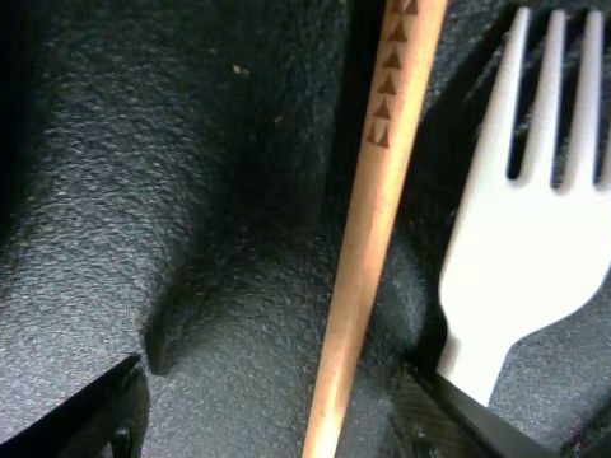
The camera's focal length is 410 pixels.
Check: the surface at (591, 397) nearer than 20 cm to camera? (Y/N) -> Y
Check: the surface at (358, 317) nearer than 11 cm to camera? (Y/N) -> Y
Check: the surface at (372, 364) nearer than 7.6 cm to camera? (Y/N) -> N
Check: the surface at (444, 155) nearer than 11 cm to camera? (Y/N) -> Y
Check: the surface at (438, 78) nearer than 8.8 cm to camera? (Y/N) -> Y
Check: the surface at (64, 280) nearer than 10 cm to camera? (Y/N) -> Y
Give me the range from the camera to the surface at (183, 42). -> 6.3 cm
